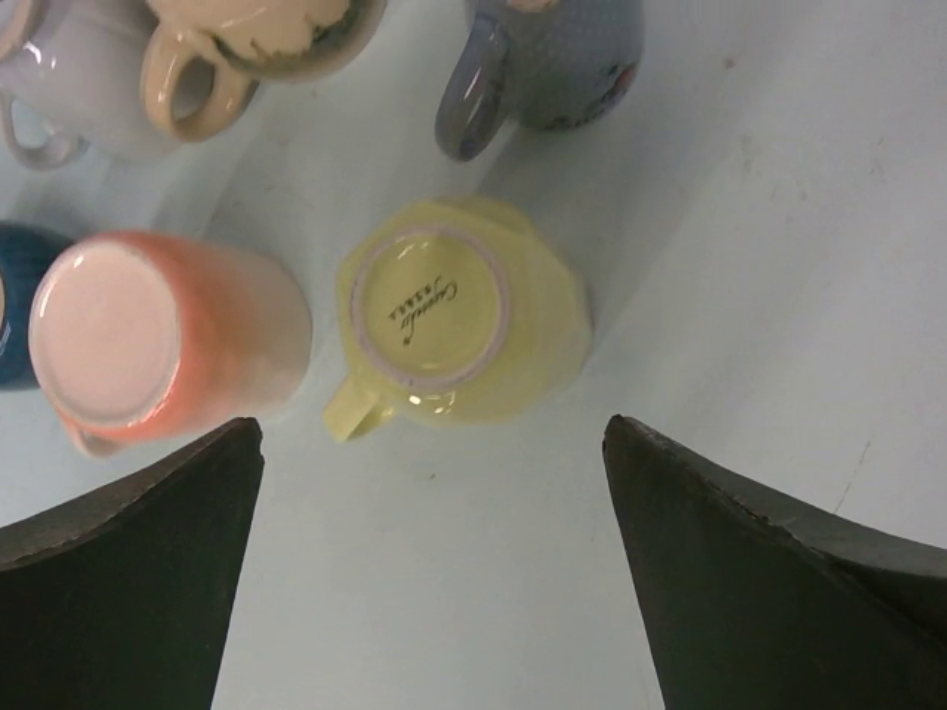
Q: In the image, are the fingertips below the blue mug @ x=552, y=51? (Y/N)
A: Y.
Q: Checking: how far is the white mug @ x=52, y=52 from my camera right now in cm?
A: 25.8
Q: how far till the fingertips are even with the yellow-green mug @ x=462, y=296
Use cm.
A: 4.5
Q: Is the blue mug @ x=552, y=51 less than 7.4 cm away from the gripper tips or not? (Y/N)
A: N.
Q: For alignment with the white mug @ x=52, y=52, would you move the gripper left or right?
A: left
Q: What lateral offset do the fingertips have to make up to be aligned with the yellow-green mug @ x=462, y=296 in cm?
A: right by 0.8
